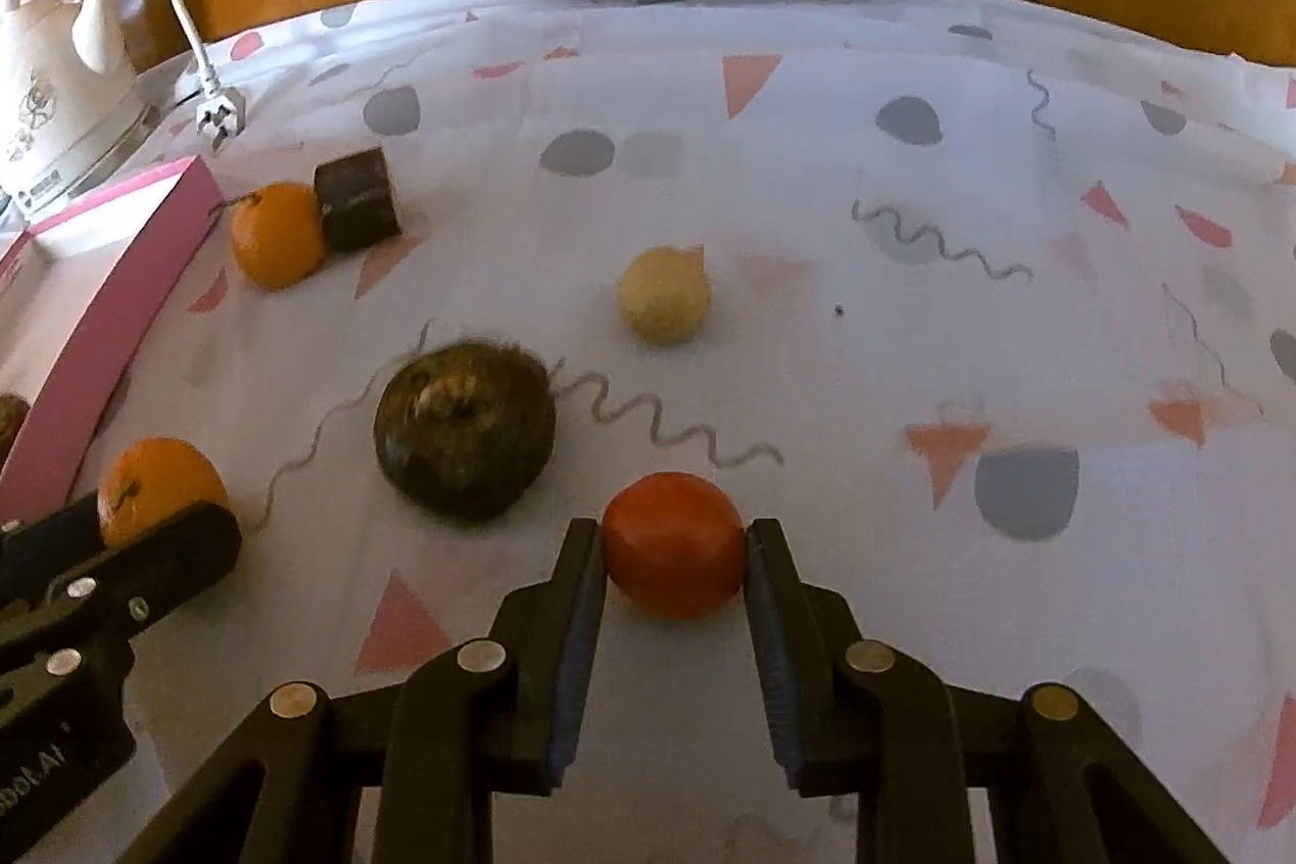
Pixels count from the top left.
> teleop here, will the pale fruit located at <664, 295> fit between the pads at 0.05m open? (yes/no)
Yes
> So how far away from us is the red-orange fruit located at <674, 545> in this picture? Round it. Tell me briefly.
About 0.11m from the camera.
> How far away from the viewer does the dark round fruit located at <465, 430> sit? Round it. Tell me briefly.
About 0.13m from the camera.
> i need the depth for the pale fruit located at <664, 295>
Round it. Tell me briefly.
Looks like 0.17m.
